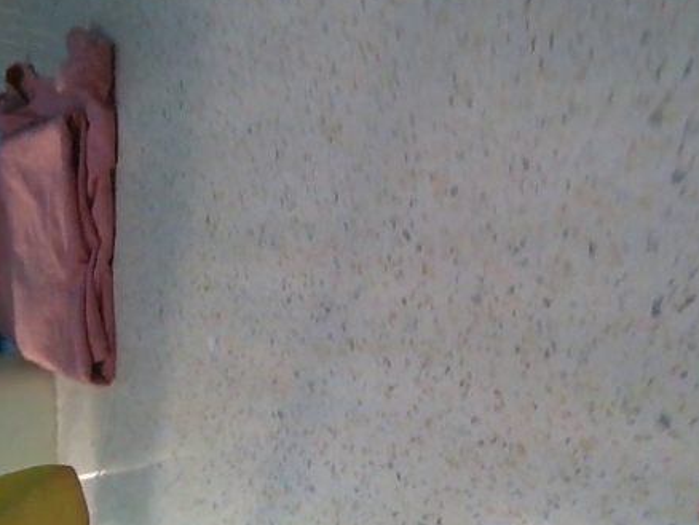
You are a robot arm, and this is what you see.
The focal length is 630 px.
In camera coordinates, point (x=589, y=256) has a depth of 182mm.
The depth of point (x=304, y=235) is 288mm.
The offset in depth of point (x=99, y=407) relative to point (x=513, y=174) is 297mm.
From the viewpoint of this photo, point (x=551, y=8) is 188mm away.
